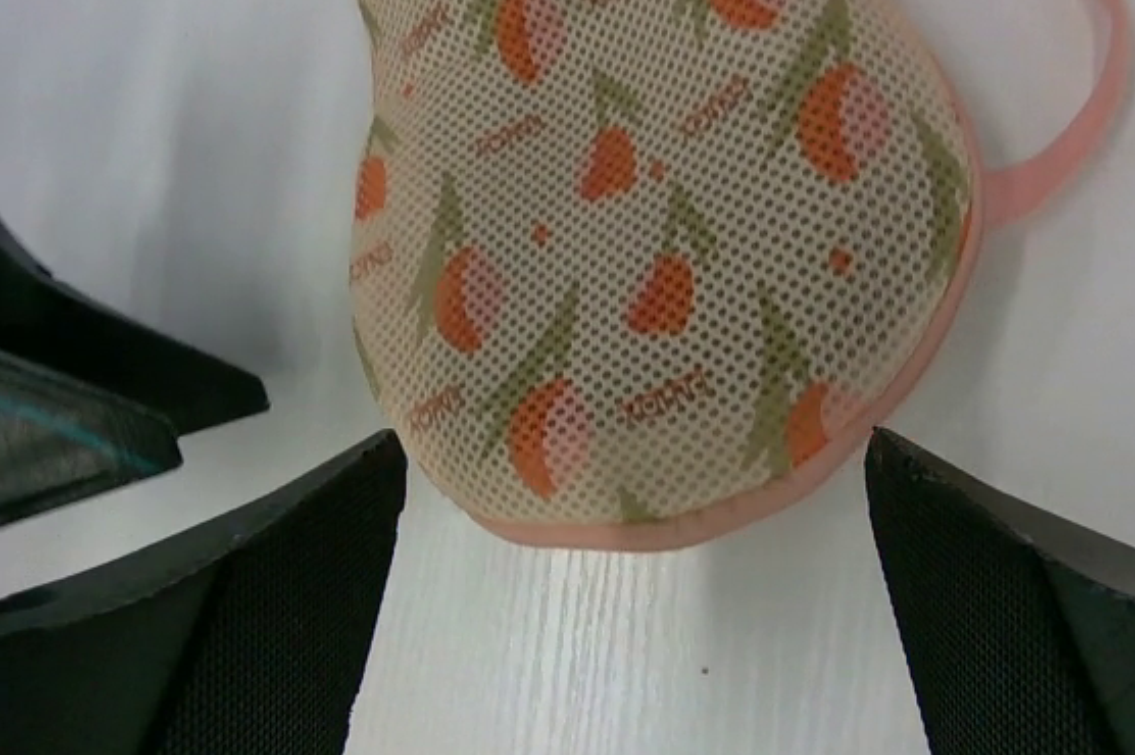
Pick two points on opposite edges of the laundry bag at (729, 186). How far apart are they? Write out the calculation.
True span ≈ 17.7 cm
Endpoints: (355, 207), (979, 173)
Span in pixels = √((979 - 355)² + (207 - 173)²) = 625 px
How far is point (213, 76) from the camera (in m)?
0.313
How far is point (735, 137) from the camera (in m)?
0.200
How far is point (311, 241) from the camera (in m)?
0.288
